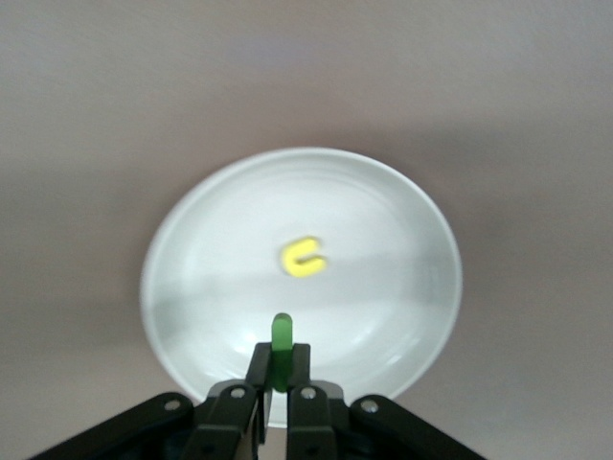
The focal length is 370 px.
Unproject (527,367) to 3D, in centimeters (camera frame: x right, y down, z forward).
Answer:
(17.8, 11.1, 29.9)

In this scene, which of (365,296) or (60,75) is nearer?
(60,75)

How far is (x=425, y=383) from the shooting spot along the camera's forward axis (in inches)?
11.58

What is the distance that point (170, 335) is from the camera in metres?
0.238

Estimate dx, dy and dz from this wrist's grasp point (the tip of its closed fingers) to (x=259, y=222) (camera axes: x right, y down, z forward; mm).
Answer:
(-20, -65, 66)

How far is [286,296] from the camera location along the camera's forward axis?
0.251 meters

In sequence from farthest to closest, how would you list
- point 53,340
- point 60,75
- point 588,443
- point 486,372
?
point 588,443
point 486,372
point 53,340
point 60,75

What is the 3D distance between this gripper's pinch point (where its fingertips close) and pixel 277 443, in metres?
0.177

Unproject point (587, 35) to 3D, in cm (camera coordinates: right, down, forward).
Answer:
(16.4, -11.5, 21.7)

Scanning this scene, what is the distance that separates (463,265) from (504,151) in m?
0.081

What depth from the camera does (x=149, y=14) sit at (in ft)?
0.625

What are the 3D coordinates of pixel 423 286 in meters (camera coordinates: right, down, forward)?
(0.077, 0.037, 0.249)

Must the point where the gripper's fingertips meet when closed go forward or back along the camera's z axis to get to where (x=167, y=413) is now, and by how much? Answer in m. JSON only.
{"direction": "back", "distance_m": 0.058}

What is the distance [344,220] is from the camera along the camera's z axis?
235mm

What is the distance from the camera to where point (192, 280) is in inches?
9.29

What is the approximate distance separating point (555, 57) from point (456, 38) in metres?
0.064

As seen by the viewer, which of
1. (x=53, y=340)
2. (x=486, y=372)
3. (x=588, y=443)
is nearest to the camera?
(x=53, y=340)

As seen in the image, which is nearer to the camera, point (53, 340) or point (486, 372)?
point (53, 340)

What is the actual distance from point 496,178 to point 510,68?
67 millimetres

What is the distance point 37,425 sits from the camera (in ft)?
0.886

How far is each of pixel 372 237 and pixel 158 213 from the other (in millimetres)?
135

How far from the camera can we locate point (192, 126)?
0.694ft

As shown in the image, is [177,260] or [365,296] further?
[365,296]

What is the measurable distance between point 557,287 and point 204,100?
279 millimetres

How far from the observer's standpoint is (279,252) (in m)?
0.239

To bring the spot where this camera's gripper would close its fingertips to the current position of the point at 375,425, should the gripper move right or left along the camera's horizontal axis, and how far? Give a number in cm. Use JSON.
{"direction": "right", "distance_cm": 2.9}

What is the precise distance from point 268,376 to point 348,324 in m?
0.131
